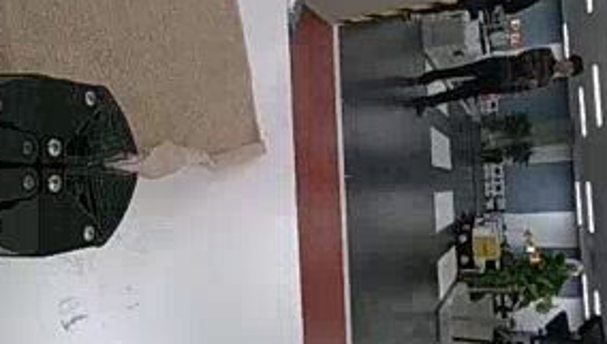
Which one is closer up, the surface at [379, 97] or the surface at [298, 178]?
surface at [298, 178]

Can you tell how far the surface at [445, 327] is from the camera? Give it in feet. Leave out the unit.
20.4

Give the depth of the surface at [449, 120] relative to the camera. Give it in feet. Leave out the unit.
27.5

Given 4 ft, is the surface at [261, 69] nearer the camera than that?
yes

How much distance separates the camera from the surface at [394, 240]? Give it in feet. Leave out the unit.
14.4

